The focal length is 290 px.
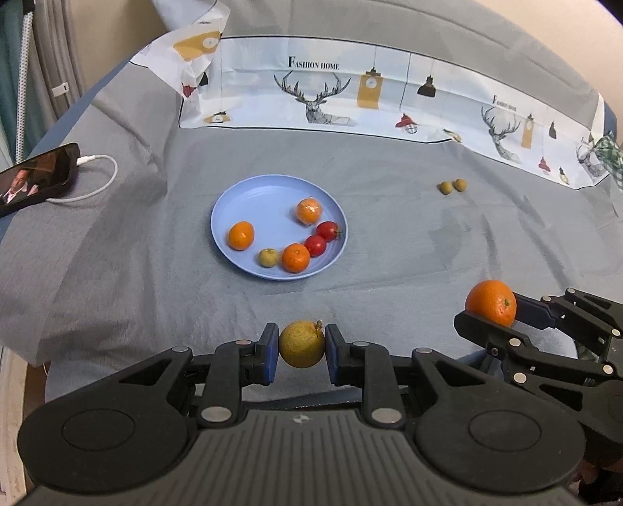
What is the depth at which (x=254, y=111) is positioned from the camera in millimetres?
584

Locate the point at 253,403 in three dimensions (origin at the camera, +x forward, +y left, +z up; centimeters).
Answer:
(28.9, 5.6, -15.8)

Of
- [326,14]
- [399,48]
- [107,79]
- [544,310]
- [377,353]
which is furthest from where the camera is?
[399,48]

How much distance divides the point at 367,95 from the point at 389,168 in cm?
25.3

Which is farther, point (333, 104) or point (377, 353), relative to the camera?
point (333, 104)

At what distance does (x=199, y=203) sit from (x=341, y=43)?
0.498 m

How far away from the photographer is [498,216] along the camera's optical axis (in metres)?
0.506

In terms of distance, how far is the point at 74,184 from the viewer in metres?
0.219

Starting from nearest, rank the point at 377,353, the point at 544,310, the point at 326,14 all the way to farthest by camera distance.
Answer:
the point at 377,353 → the point at 544,310 → the point at 326,14

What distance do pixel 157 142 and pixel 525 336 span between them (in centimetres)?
46.0

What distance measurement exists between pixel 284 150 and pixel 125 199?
0.320 metres

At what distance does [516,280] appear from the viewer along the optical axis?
0.417 meters

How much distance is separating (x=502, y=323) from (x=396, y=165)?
47.1cm

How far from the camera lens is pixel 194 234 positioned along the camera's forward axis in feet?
1.258

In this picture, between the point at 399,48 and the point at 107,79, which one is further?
the point at 399,48

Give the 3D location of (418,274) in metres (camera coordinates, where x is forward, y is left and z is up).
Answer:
(0.398, -0.167, -0.020)

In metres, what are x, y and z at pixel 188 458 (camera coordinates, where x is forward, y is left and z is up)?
(0.043, 0.023, -0.039)

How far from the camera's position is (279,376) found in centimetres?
30.3

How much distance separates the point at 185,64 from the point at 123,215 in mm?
387

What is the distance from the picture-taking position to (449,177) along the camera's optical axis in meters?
0.553

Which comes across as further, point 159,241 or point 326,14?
point 326,14

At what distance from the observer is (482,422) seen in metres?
0.048

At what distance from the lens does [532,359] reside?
0.330ft
